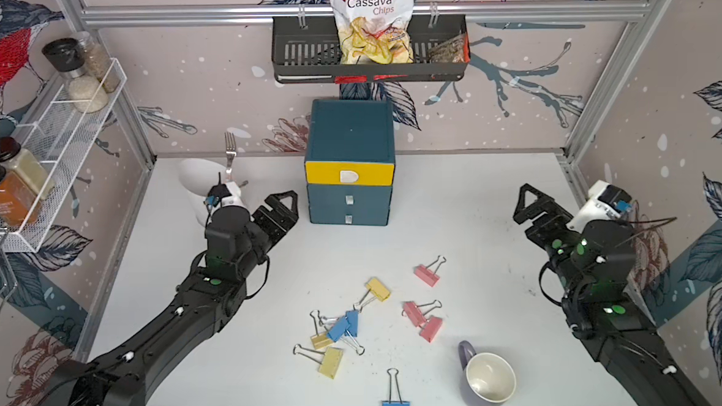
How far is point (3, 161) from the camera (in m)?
0.659
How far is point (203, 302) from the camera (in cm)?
59.8
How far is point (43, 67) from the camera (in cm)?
81.1
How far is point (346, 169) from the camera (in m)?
0.931
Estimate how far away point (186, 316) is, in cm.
56.6
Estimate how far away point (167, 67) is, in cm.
108.3
